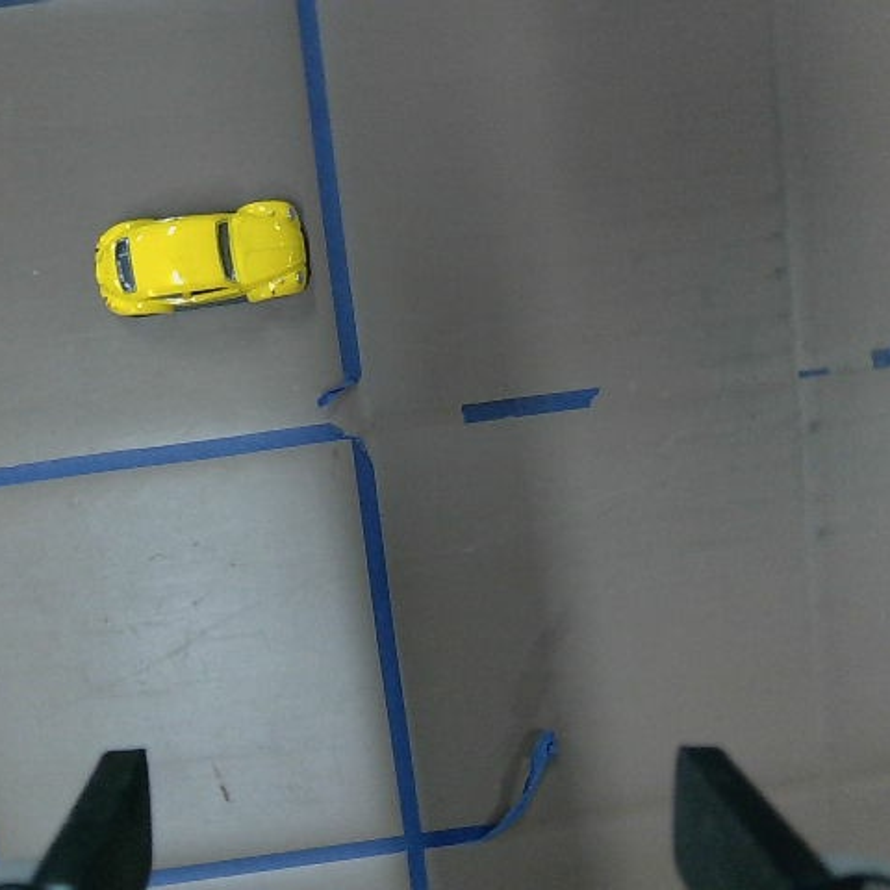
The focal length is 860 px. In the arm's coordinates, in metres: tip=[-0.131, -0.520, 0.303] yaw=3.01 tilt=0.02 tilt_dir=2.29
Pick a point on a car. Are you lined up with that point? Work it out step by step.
Car: at (156, 267)
Where the gripper would land: (365, 486)
Gap right in the picture ~ -0.102 m
Gap up in the picture ~ 0.116 m
Picture right, in the arm's axes = (cos(yaw), sin(yaw)) = (cos(3.01), sin(3.01)) = (-0.991, 0.131)
Picture up, in the arm's axes = (-sin(yaw), cos(yaw)) = (-0.131, -0.991)
Move = gap right * picture right + gap up * picture up = -0.102 * (-0.991, 0.131) + 0.116 * (-0.131, -0.991) = (0.086, -0.128) m
New position = tip + move = (-0.131, -0.520) + (0.086, -0.128) = (-0.045, -0.648) m
Distance to move = sqrt(0.086**2 + (-0.128)**2) = 0.154 m
Lined up (within 0.02 m)? 0.154 >= 0.02, so no
